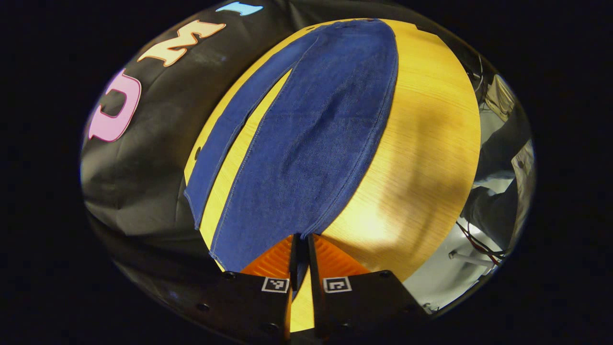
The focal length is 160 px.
jeans in view = YES
